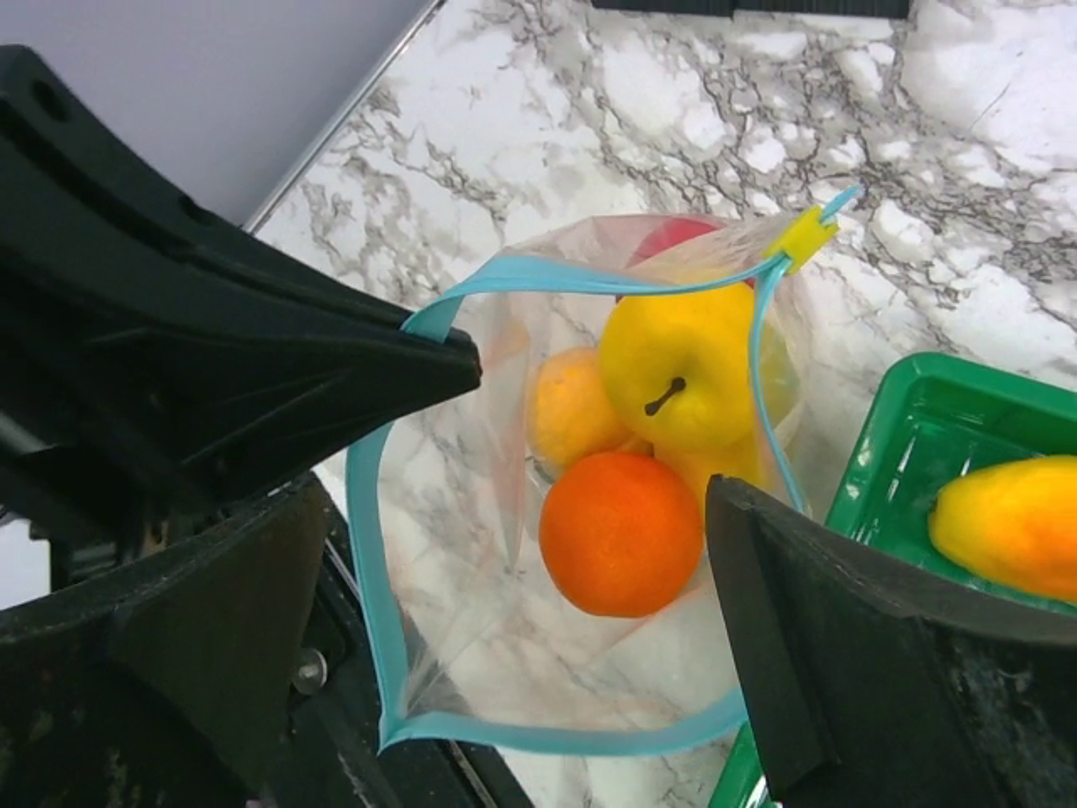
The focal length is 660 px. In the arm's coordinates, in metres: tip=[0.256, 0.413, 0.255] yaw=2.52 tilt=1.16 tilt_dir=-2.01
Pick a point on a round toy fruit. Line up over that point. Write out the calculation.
Round toy fruit: pixel (623, 526)
Going straight down, the gripper lands at: (660, 530)
Offset right in the image ≈ -0.014 m
Offset up in the image ≈ 0.002 m
Image right, in the arm's axes = (cos(yaw), sin(yaw)) = (cos(2.52), sin(2.52)) = (-0.813, 0.582)
Image up, in the arm's axes = (-sin(yaw), cos(yaw)) = (-0.582, -0.813)
Move = offset right × image right + offset up × image up = -0.014 × (-0.813, 0.582) + 0.002 × (-0.582, -0.813) = (0.010, -0.010) m
Target = tip + move = (0.256, 0.413) + (0.010, -0.010) = (0.266, 0.403) m
Length of the move = √(0.010² + (-0.010)²) = 0.014 m
Already lined up (within 0.02 m)? 0.014 < 0.02, so yes
